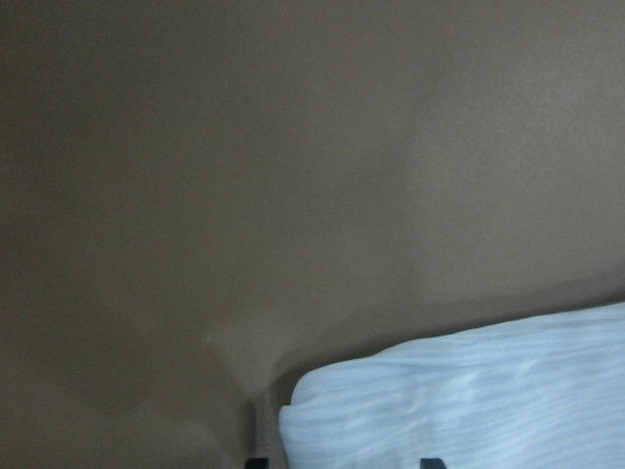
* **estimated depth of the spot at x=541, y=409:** 18.0 centimeters
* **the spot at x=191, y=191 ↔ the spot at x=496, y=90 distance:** 11.9 centimeters
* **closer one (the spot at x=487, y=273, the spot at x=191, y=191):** the spot at x=191, y=191
